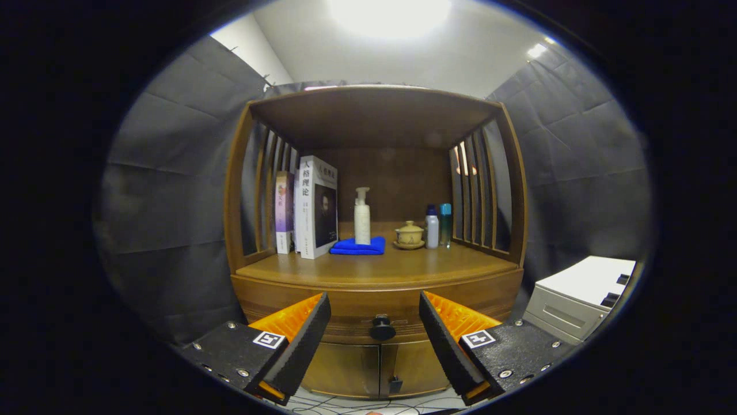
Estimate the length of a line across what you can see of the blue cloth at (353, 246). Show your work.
Physical size ≈ 14.9 cm
Edges: (331, 248), (384, 245)
Size in the image = √((384 - 331)² + (248 - 245)²) = 53 px
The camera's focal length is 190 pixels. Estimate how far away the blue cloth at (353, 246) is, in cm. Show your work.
Depth = focal length × physical size / size in the image = 190 × 14.9 / 53 = 53.4 cm
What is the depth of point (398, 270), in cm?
34.7
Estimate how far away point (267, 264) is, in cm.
35.1
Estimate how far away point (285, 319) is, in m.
0.09
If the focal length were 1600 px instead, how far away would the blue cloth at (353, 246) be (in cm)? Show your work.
Depth = focal length × physical size / size in the image = 1600 × 14.9 / 53 = 449.8 cm
